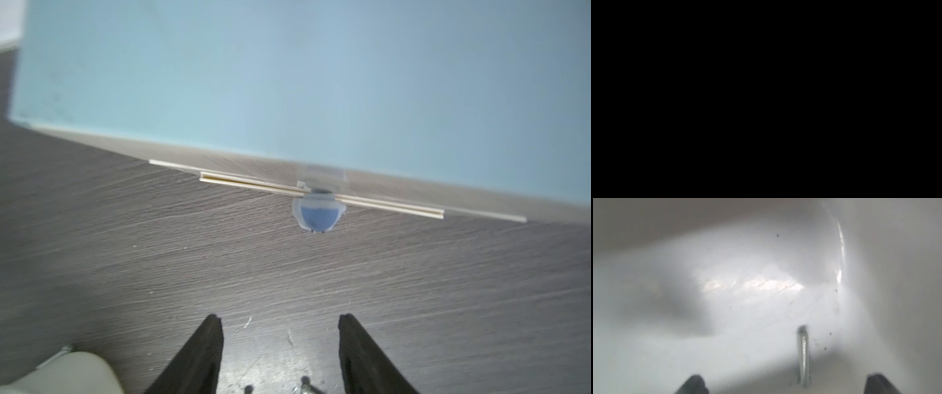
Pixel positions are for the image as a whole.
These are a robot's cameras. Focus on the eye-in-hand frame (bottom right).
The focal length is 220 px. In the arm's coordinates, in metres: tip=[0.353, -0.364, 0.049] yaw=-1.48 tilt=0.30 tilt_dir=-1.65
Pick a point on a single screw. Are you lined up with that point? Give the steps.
Single screw: at (803, 360)
Spot straight below the gripper: (763, 341)
Gap right in the picture ~ 0.024 m
Gap up in the picture ~ -0.022 m
Picture right, in the arm's axes = (cos(yaw), sin(yaw)) = (cos(-1.48), sin(-1.48)) = (0.091, -0.996)
Picture up, in the arm's axes = (-sin(yaw), cos(yaw)) = (0.996, 0.091)
Move = gap right * picture right + gap up * picture up = 0.024 * (0.091, -0.996) + (-0.022) * (0.996, 0.091) = (-0.020, -0.026) m
New position = tip + move = (0.353, -0.364) + (-0.020, -0.026) = (0.333, -0.390) m
Length of the move = sqrt((-0.020)**2 + (-0.026)**2) = 0.033 m
Lined up (within 0.02 m)? 0.033 >= 0.02, so no
